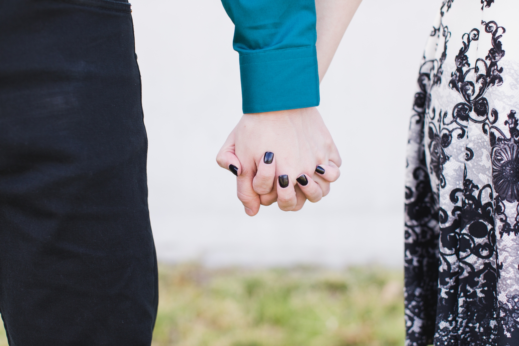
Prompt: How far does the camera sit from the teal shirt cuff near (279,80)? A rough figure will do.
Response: 702 mm

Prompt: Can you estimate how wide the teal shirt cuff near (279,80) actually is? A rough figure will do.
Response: 95 mm

